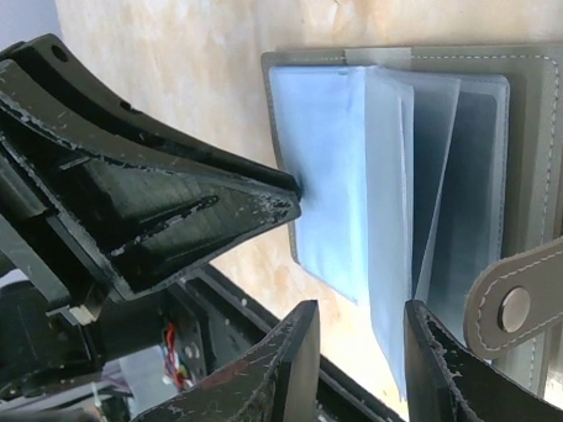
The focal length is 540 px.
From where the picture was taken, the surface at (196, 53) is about 33.5 centimeters away.
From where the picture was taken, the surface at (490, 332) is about 11.9 centimeters away.
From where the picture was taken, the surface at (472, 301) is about 11.4 centimeters away.
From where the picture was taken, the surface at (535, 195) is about 13.9 centimeters away.
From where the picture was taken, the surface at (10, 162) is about 20.5 centimeters away.
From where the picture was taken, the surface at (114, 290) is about 23.8 centimeters away.
